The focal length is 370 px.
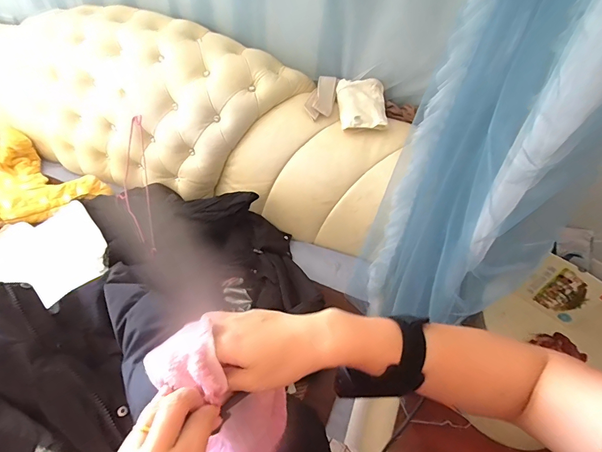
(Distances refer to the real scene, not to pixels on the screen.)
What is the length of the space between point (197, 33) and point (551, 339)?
4.184 feet

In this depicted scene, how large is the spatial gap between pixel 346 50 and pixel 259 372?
95.2cm

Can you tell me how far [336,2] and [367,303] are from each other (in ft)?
2.56

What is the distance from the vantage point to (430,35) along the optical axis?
0.92 m

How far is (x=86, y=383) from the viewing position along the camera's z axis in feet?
1.62

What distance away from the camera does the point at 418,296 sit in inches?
31.87

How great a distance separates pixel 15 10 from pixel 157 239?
1027mm

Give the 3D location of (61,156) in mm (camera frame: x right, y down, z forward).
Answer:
(-788, -230, 1215)

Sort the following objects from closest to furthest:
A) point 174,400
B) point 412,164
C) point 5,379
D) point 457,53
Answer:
point 174,400 < point 5,379 < point 457,53 < point 412,164

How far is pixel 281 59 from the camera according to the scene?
109.8 cm

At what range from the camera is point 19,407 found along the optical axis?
0.46 meters

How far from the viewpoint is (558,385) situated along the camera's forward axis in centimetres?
29.6

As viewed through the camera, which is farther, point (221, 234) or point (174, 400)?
point (221, 234)

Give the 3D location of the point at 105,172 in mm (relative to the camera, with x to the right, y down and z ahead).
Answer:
(-637, -174, 1202)

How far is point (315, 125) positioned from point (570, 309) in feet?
2.85

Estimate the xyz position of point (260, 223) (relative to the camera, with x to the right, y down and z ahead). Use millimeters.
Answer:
(-120, -7, 1095)

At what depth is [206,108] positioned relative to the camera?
98.0cm

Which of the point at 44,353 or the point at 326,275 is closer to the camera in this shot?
the point at 44,353

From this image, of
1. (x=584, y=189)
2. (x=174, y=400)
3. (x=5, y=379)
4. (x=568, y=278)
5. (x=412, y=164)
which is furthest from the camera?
(x=584, y=189)

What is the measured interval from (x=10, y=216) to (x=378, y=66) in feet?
3.79

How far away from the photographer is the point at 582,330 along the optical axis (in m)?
1.02

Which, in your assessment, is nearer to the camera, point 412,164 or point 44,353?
point 44,353

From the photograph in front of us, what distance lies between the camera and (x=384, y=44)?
0.97 m
